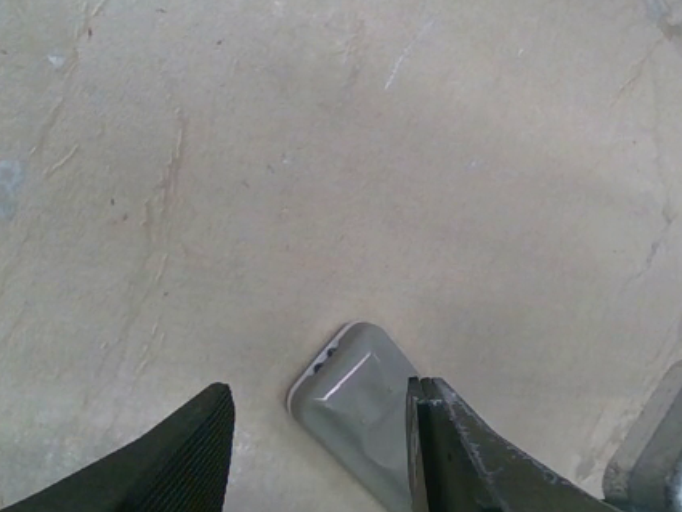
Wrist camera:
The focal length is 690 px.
Which is nearer in depth, point (239, 296) or point (470, 37)? Tell me briefly.
Answer:
Point (239, 296) is the nearer one.
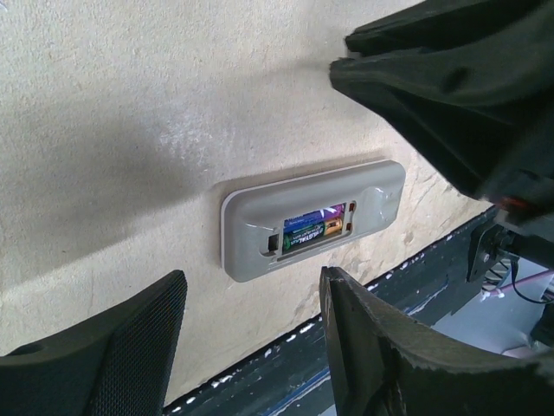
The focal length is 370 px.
Which is nearer in depth, point (402, 366) or point (372, 386)? Tell me briefly.
Answer:
Point (402, 366) is the nearer one.
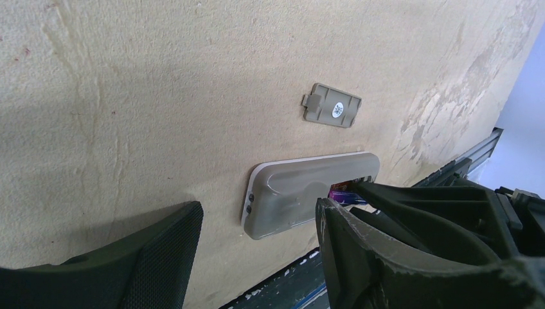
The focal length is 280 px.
Which is nearer in depth, point (169, 288) or point (380, 223)? Tell me briefly.
Answer:
Point (169, 288) is the nearer one.
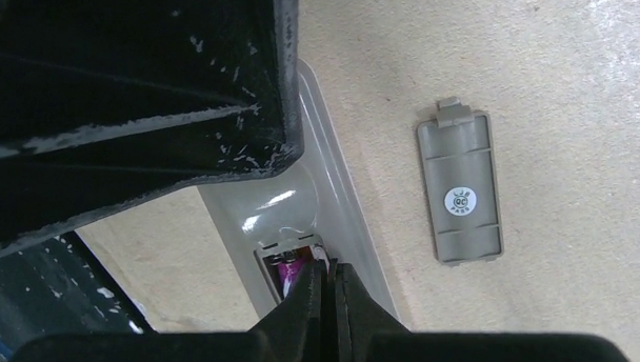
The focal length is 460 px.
Which is nearer in depth, point (339, 327) or point (430, 273)? Tell me briefly.
Answer:
Point (339, 327) is the nearer one.
